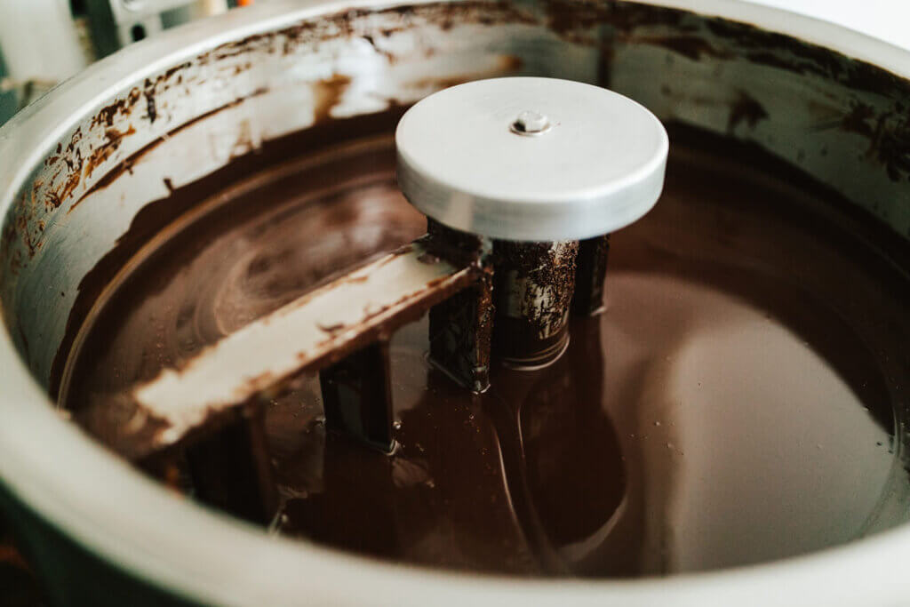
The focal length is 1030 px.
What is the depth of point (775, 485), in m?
0.517
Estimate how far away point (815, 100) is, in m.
0.647
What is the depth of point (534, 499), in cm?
50.8
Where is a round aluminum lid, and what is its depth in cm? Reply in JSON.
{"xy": [531, 159], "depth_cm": 49.8}
